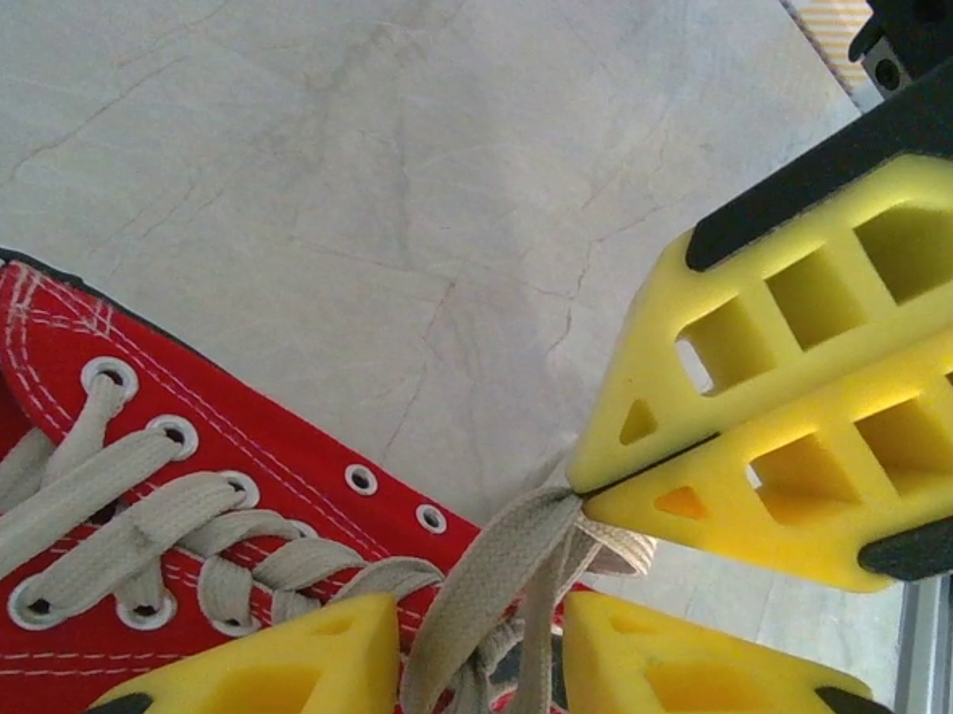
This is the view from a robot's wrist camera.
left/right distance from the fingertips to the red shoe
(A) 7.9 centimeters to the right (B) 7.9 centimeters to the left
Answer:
B
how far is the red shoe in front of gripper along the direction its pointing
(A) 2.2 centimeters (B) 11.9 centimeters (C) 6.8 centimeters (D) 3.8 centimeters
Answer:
D
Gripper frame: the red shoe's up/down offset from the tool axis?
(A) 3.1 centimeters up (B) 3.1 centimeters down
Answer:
A
